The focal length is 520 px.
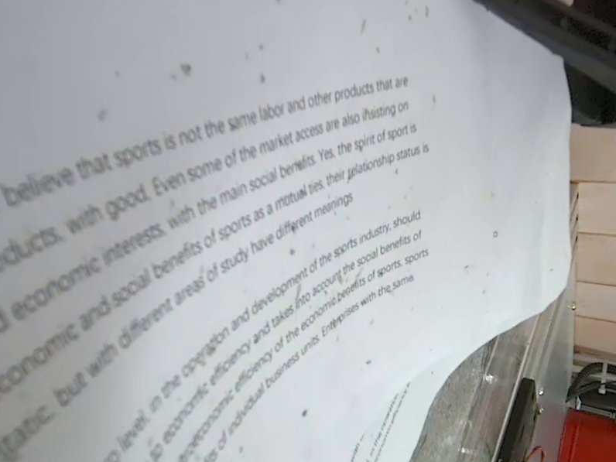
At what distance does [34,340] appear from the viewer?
0.283 feet

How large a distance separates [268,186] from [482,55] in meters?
0.10

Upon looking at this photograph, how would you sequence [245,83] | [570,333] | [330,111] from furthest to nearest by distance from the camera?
[570,333] → [330,111] → [245,83]

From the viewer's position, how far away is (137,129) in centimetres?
9.4

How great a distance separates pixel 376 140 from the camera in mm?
150

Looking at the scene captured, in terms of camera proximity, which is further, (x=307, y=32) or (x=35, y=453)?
(x=307, y=32)

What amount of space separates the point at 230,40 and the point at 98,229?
42 millimetres

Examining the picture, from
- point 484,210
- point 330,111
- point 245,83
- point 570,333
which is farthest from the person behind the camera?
point 570,333

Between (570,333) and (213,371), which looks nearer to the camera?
(213,371)

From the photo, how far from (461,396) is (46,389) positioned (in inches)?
9.01

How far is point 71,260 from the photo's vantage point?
8.9 cm

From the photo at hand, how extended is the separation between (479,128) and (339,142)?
7.0 centimetres

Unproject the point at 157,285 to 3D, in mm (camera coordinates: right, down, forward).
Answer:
(-27, 10, 101)

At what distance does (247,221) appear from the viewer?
11.6cm

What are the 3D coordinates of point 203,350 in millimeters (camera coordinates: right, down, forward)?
(-21, 24, 111)

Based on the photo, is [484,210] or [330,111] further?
[484,210]

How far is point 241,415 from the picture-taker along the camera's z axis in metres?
0.12

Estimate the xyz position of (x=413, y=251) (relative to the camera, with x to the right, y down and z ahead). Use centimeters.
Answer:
(3.6, 0.7, 17.0)

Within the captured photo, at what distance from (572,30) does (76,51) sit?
0.13 metres

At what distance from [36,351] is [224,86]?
0.181 feet

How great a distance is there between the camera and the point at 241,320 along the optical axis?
118mm

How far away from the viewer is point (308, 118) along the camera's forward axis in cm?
12.7

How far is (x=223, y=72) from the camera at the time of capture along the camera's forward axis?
0.11 meters
